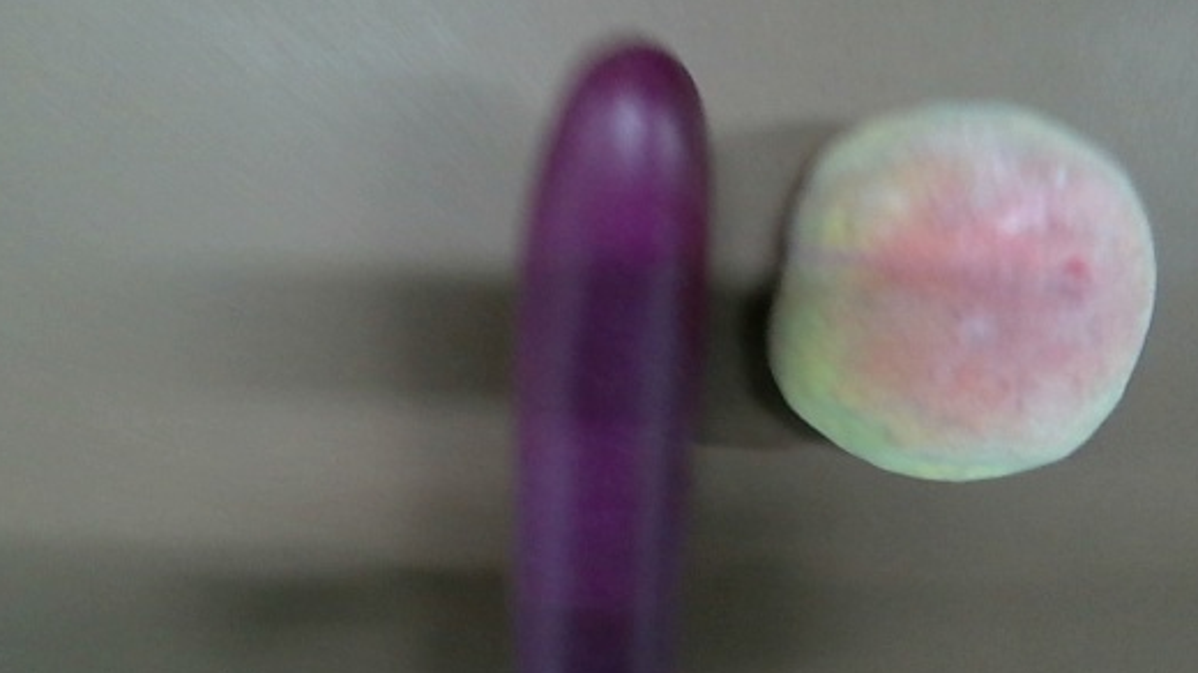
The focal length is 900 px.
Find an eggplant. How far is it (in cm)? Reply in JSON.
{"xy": [611, 471], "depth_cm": 17.7}
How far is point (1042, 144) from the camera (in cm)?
17.5
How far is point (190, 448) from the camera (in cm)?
20.9
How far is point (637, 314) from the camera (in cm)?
16.8
